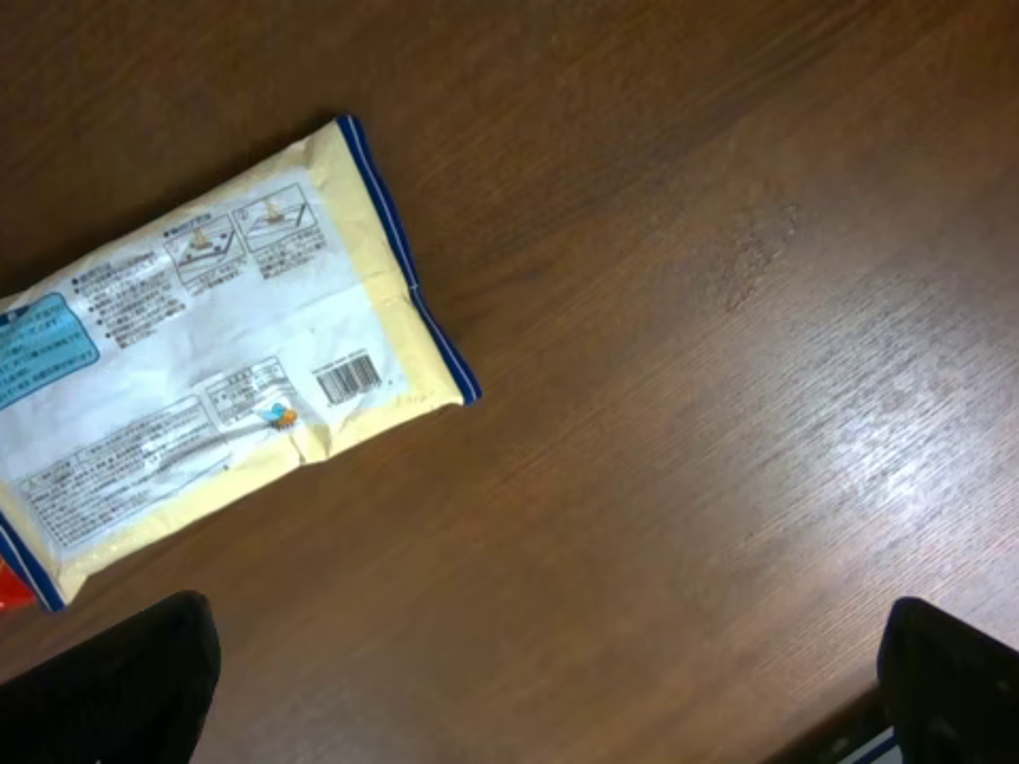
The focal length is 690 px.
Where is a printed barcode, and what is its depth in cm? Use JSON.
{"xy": [351, 378], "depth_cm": 30.5}
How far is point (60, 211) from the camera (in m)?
0.310
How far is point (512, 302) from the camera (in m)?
0.335
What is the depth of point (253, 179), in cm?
29.4
